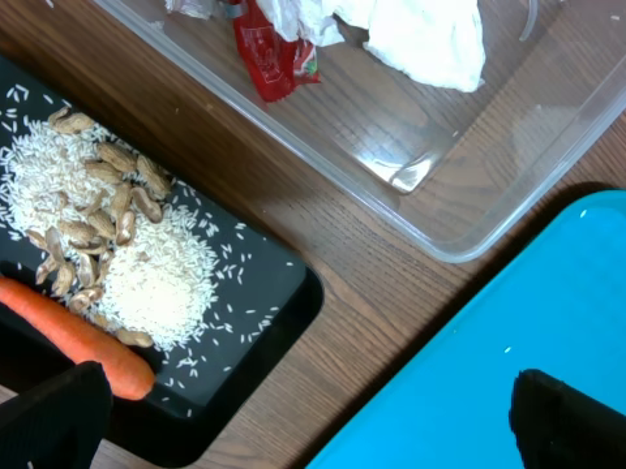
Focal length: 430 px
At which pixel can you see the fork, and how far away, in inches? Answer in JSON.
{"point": null, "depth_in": null}
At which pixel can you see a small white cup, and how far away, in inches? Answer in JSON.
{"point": null, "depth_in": null}
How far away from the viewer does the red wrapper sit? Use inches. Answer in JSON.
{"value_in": 9.2}
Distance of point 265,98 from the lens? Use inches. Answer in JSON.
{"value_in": 9.4}
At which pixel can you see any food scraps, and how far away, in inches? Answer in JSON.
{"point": [102, 207], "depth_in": 11.0}
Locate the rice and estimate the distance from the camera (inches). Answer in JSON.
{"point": [161, 282], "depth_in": 11.7}
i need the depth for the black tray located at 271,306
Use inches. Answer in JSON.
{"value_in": 12.2}
